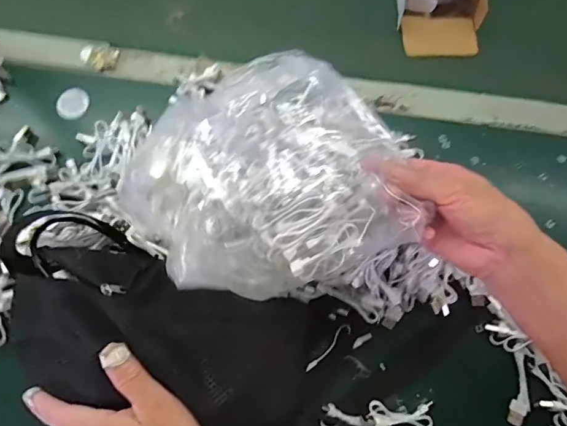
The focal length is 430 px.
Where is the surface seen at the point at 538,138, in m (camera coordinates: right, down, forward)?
(0.304, -0.089, 0.502)

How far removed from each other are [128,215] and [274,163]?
0.16 meters

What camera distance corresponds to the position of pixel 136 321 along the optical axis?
0.35m

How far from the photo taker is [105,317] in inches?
13.68

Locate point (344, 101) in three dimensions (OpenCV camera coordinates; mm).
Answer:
(53, -97, 369)

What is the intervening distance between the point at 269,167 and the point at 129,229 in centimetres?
16.0

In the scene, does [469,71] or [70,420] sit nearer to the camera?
[70,420]

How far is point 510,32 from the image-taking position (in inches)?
36.14

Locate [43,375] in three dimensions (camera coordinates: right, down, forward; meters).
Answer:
(-0.189, 0.128, 0.340)

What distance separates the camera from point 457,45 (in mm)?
546

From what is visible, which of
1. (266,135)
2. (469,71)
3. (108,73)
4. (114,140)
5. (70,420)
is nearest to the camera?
(70,420)

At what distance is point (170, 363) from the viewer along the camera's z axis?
1.124 ft

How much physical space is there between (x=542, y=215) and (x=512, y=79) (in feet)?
2.16

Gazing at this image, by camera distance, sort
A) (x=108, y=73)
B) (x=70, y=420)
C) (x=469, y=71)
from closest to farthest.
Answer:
(x=70, y=420), (x=108, y=73), (x=469, y=71)

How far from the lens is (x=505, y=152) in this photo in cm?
49.2

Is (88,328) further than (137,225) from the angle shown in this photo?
No

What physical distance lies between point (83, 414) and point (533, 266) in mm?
344

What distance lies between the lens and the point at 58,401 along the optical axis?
1.098ft

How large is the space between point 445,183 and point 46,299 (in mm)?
327

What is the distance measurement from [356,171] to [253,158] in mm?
98

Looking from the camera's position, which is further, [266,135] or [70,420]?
[266,135]

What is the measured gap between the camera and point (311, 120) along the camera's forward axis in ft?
1.25

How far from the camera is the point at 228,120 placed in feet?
1.36
